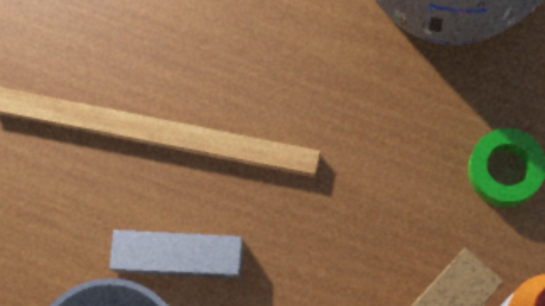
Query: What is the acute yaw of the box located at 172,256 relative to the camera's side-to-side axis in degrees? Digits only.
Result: 4
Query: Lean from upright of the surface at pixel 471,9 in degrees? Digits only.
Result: 4
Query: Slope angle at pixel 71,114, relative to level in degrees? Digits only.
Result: 1
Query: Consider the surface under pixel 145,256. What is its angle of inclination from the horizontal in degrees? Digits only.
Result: 0
